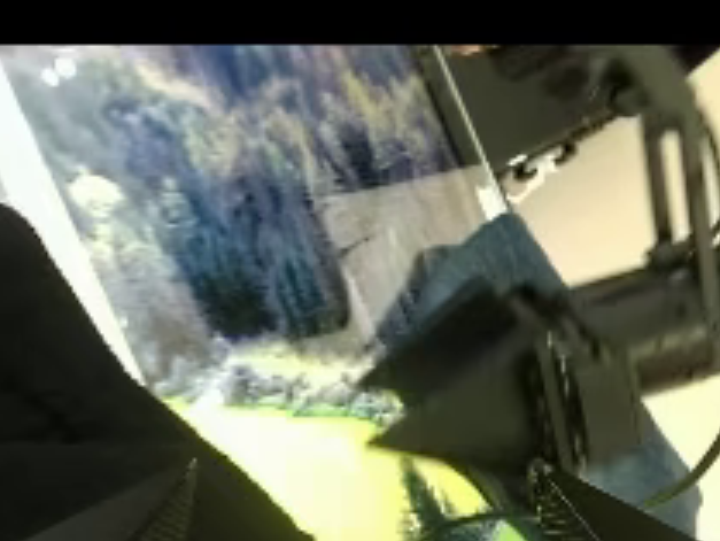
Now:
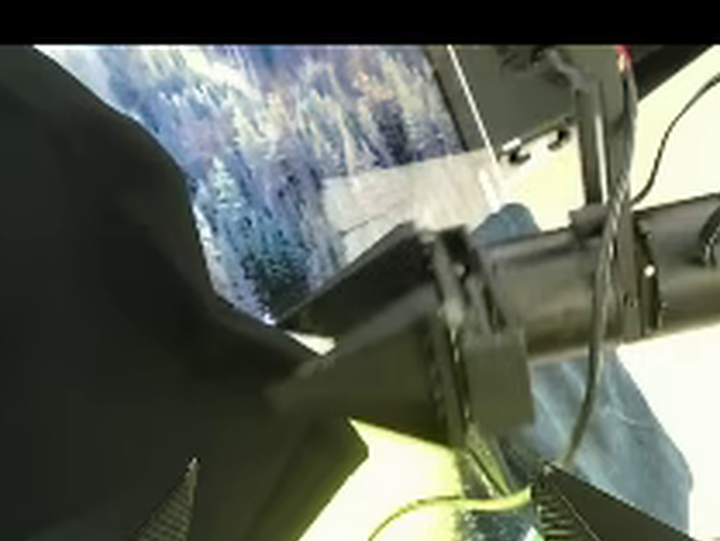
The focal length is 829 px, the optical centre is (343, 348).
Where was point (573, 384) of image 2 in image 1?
hidden
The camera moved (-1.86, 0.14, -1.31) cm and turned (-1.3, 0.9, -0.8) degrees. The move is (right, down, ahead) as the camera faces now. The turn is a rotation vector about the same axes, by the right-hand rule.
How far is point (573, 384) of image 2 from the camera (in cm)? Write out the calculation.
In image 1: hidden, so can't triangulate
Estimated depth ≈ 71.5 cm
